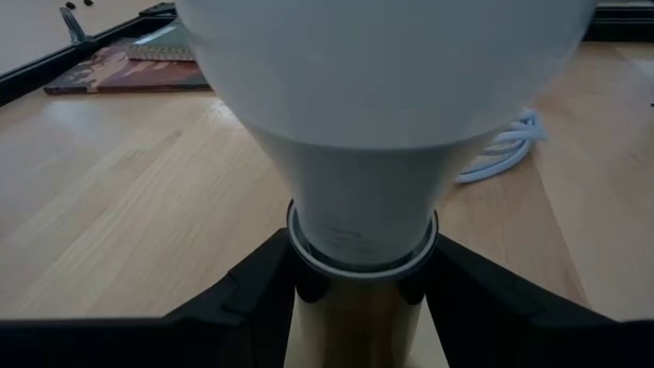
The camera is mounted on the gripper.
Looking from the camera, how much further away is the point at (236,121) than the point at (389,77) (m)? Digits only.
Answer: 0.244
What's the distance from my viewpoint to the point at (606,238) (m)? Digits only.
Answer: 0.176
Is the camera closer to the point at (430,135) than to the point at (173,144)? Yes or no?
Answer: yes
